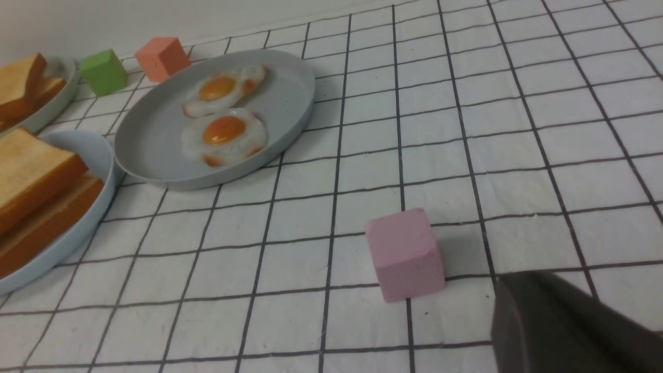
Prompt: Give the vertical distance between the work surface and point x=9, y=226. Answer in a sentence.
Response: Relative to the work surface, the height of point x=9, y=226 is 31 mm.

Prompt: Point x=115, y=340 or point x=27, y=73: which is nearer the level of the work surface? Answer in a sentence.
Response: The one that's lower is point x=115, y=340.

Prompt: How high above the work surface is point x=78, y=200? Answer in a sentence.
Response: Relative to the work surface, the height of point x=78, y=200 is 16 mm.

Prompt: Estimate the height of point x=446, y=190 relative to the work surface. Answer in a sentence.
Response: Measured up from the work surface, point x=446, y=190 is at 0 mm.

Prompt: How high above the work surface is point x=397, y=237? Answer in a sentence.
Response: Relative to the work surface, the height of point x=397, y=237 is 35 mm.

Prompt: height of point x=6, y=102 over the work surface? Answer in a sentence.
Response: Point x=6, y=102 is 37 mm above the work surface.

